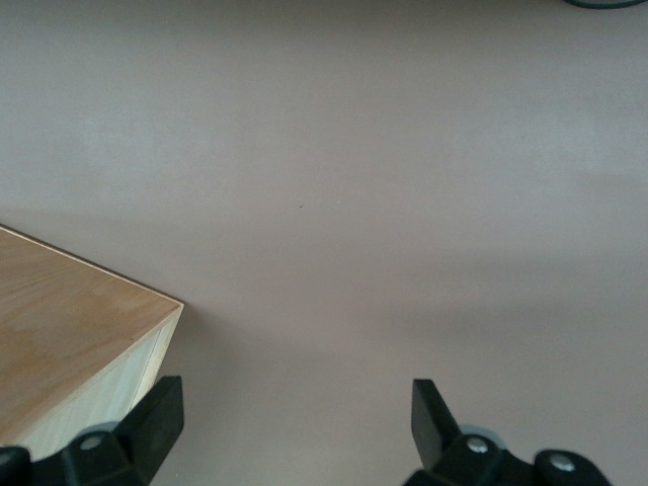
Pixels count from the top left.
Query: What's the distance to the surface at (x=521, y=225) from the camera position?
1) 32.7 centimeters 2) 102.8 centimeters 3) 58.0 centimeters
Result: 3)
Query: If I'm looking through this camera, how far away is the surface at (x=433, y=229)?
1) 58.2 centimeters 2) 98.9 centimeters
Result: 1)
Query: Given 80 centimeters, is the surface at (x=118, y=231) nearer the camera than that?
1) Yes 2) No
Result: 1)
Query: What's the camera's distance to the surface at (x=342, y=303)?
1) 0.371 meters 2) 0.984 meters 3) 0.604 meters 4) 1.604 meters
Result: 3)
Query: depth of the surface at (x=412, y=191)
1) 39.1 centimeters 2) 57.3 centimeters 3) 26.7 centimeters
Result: 2)
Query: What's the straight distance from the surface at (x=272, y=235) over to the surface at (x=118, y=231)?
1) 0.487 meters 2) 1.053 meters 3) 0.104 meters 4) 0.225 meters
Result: 4)
